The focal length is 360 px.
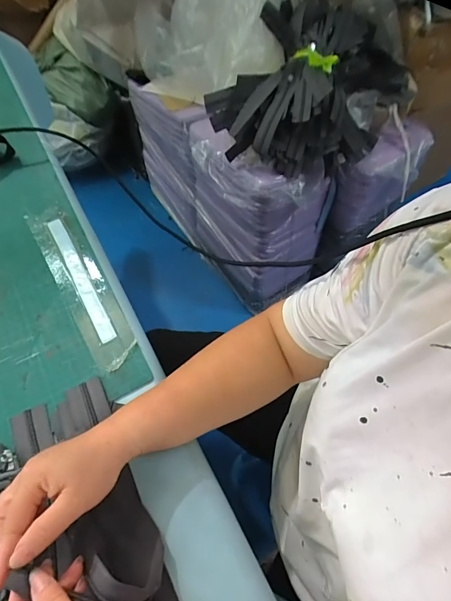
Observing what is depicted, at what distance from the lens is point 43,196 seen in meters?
0.544

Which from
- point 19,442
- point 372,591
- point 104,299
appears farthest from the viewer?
point 104,299

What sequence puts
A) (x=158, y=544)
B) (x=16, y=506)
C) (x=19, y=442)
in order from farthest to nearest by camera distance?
(x=19, y=442), (x=158, y=544), (x=16, y=506)

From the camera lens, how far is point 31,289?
1.555 ft

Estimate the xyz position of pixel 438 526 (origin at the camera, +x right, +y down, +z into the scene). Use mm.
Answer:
(130, 138, 221)

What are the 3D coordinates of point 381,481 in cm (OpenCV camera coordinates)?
(11.1, 12.8, 25.7)

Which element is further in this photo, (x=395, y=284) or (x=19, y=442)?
(x=19, y=442)

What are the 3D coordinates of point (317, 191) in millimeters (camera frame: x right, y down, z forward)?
(249, -292, 981)

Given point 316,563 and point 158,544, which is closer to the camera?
point 158,544

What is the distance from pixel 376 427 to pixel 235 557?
0.641 ft

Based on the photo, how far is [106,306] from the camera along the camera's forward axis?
18.00 inches

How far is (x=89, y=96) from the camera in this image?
134.8 centimetres

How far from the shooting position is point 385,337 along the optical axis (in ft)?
0.882

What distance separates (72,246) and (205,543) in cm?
39.6

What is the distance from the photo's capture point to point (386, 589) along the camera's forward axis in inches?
8.89

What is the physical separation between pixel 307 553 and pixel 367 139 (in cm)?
92.8

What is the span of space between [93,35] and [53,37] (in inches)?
8.83

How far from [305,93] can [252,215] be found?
0.303 metres

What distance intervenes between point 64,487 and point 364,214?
1031 mm

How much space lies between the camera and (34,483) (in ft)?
0.938

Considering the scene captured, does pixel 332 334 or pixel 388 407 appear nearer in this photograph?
pixel 388 407

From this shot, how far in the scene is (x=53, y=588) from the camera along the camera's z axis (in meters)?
0.268

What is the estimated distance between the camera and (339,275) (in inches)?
13.15
